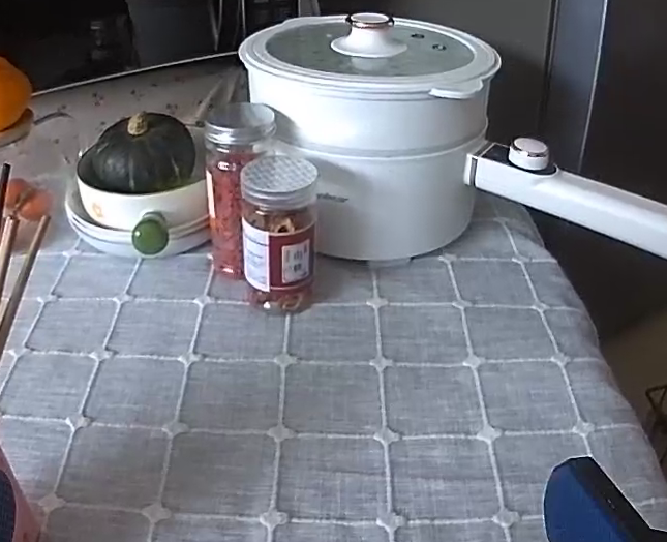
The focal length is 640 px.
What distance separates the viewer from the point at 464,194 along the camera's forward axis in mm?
569

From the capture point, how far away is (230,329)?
507 mm

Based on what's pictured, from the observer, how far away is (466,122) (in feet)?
1.70

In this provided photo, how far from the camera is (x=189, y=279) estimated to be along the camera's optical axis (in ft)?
1.83

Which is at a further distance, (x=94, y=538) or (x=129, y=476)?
(x=129, y=476)

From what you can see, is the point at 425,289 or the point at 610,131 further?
the point at 610,131

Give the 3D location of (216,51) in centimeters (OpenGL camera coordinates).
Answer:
(-13.6, 26.2, -72.0)

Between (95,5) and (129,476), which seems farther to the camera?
(95,5)

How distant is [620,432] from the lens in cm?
41.8

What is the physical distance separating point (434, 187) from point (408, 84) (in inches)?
4.03

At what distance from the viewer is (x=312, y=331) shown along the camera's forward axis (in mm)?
508

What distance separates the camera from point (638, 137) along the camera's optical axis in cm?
70.7

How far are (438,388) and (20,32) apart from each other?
54.7cm

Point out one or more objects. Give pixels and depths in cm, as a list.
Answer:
- white electric pot (372, 146): 49.9 cm
- desk (331, 487): 38.5 cm
- squash (140, 153): 55.6 cm

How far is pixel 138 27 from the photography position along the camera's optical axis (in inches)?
26.01

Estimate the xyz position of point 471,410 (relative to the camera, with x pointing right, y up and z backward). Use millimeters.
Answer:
(99, -99, -441)

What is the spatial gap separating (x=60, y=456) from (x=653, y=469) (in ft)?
1.34

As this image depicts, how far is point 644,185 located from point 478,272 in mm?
357
